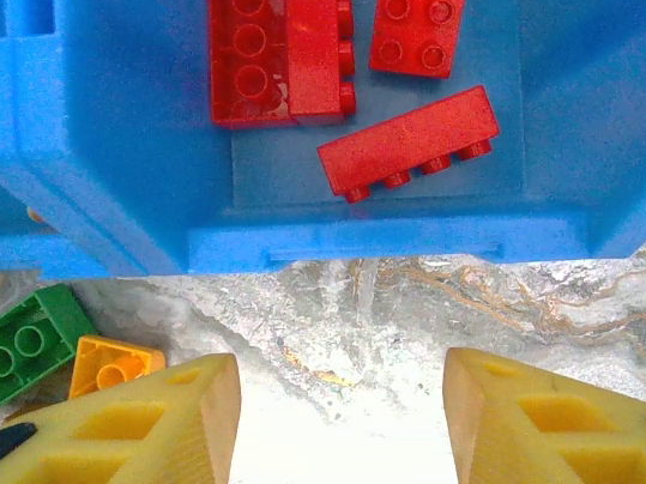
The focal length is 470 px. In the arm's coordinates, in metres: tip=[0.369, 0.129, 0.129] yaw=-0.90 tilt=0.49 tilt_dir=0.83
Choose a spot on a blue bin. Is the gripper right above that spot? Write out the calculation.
Blue bin: at (384, 244)
Where the gripper would land: (362, 288)
Gap right in the picture ≈ 0.010 m
Gap up in the picture ≈ 0.022 m
Picture right, in the arm's axes = (cos(yaw), sin(yaw)) = (cos(-0.90), sin(-0.90)) = (0.622, -0.783)
Picture up, in the arm's axes = (-sin(yaw), cos(yaw)) = (0.783, 0.622)
Move = gap right * picture right + gap up * picture up = 0.010 * (0.622, -0.783) + 0.022 * (0.783, 0.622) = (0.023, 0.006) m
New position = tip + move = (0.369, 0.129) + (0.023, 0.006) = (0.392, 0.135) m
Distance to move = sqrt(0.023^2 + 0.006^2) = 0.024 m
Lined up (within 0.02 m)? 0.024 >= 0.02, so no
